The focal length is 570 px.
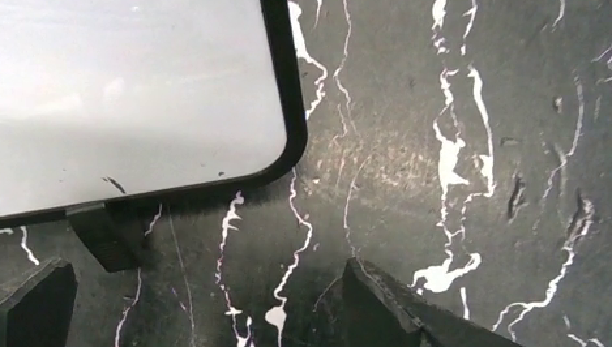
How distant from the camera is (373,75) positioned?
0.203m

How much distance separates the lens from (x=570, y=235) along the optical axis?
7.80 inches

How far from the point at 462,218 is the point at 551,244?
3.0 centimetres

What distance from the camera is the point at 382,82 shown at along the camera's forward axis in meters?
0.203

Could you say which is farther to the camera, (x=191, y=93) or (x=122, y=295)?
(x=122, y=295)

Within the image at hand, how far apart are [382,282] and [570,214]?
10.2 cm

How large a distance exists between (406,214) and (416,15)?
69mm

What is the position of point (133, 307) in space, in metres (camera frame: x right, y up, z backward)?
(-0.062, -0.048, -0.195)

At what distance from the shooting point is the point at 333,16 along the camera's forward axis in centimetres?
20.5

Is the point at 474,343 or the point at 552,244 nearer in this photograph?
the point at 474,343

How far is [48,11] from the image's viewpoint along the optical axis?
118 mm

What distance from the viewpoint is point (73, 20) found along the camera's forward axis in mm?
120

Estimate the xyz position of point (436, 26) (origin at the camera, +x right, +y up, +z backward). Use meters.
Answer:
(0.044, 0.050, -0.205)

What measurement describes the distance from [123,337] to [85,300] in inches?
0.76

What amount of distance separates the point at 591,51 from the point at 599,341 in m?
0.096

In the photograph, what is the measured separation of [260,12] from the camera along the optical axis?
0.414 feet

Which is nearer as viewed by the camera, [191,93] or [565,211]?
[191,93]

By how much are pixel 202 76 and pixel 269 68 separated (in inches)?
0.64

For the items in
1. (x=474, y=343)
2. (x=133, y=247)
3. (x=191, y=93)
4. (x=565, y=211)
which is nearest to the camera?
(x=474, y=343)

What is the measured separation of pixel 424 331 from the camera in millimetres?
94

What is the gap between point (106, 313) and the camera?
195 mm

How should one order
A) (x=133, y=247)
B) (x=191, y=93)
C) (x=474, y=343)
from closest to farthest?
(x=474, y=343), (x=191, y=93), (x=133, y=247)

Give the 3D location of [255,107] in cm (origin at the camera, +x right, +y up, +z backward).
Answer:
(-1.4, 1.7, -14.7)
